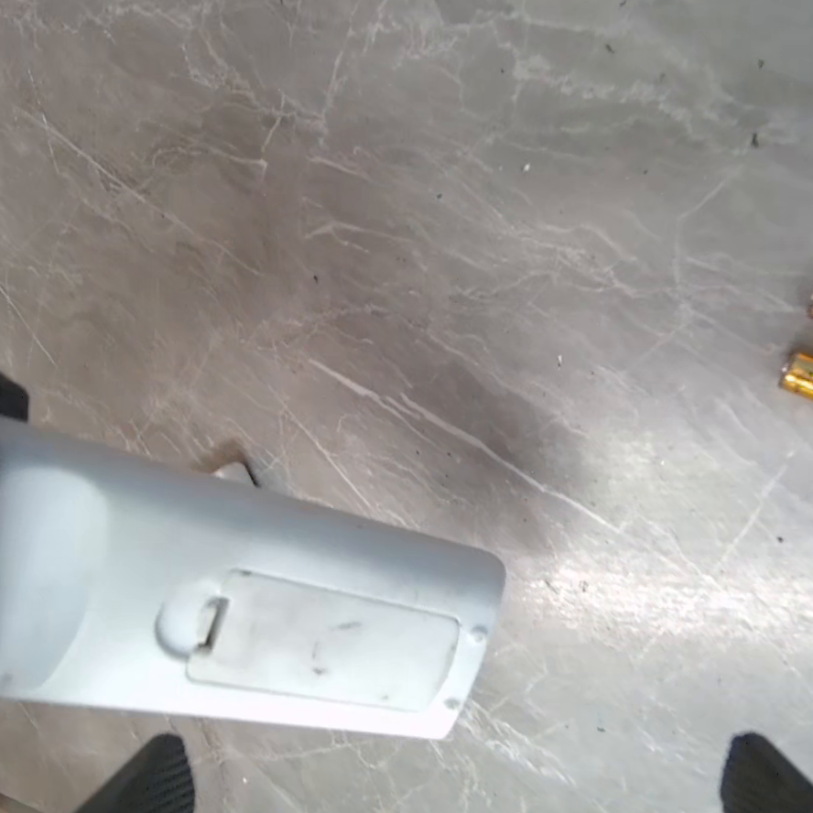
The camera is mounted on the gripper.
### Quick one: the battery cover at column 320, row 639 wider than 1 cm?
Yes.

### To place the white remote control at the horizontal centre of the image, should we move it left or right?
Right.

